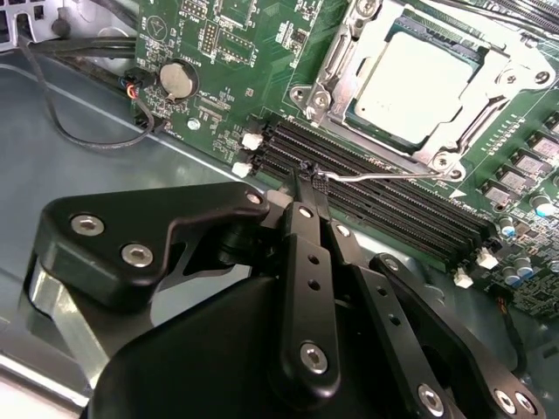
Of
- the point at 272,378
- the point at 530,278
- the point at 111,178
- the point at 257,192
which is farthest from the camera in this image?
the point at 530,278

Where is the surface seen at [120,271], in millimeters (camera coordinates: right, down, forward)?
(-30, 12, 66)

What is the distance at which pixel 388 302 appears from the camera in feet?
0.299

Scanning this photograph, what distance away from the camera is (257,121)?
7.16 inches

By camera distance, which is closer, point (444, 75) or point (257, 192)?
point (257, 192)

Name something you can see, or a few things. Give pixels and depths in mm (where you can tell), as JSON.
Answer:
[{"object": "thin wire locking lever", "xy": [384, 175]}, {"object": "cpu cover", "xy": [326, 77], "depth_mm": 168}, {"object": "coin battery", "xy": [179, 80], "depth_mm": 192}]

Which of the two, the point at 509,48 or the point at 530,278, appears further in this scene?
the point at 530,278

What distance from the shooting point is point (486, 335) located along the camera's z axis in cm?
19.9

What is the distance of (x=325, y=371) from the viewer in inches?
2.45

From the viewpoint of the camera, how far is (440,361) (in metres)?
0.094

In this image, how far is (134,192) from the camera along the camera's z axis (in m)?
0.087

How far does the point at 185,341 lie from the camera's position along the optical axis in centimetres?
6.3

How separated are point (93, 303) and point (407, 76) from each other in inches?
5.97

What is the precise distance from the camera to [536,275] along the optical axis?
20.5 centimetres

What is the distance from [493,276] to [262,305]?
0.194 metres

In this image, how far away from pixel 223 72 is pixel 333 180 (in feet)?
0.285

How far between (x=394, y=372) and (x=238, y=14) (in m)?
0.169

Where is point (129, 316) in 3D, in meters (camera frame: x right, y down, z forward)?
(-0.030, 0.022, 0.069)
